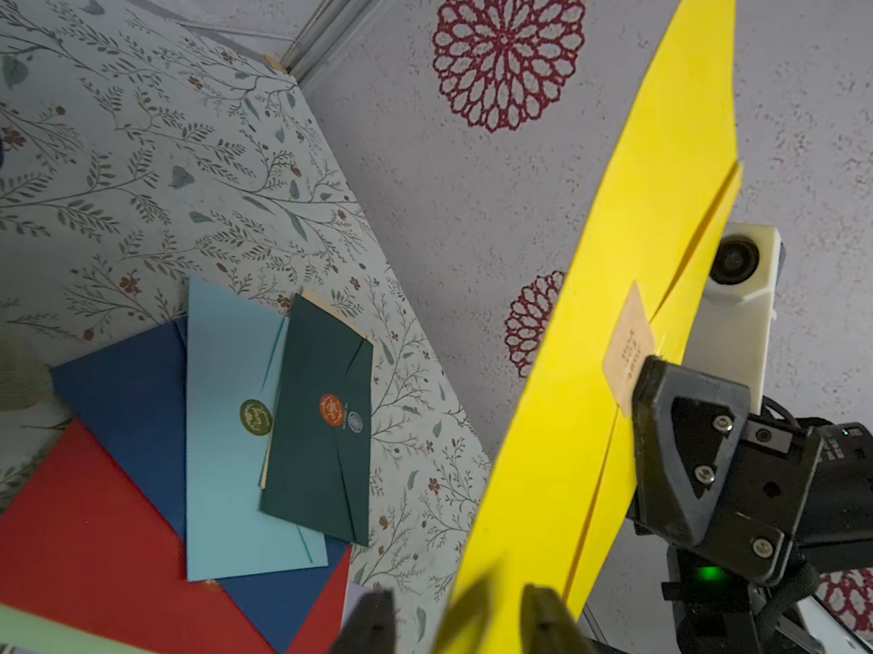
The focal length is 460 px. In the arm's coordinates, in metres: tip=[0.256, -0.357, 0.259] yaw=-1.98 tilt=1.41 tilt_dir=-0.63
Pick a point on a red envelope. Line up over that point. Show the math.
Red envelope: pixel (79, 557)
Spot straight below the gripper: (471, 613)
Error right in the image ≈ -0.018 m
Error up in the image ≈ 0.075 m
Image right, in the arm's axes = (cos(yaw), sin(yaw)) = (cos(-1.98), sin(-1.98)) = (-0.398, -0.917)
Image up, in the arm's axes = (-sin(yaw), cos(yaw)) = (0.917, -0.398)
Move = error right × image right + error up × image up = -0.018 × (-0.398, -0.917) + 0.075 × (0.917, -0.398) = (0.076, -0.013) m
Goal = tip + move = (0.256, -0.357) + (0.076, -0.013) = (0.332, -0.370) m
Distance to move = √(0.076² + (-0.013)²) = 0.077 m
Lined up before the move (within 0.02 m)? 0.077 ≥ 0.02, so no
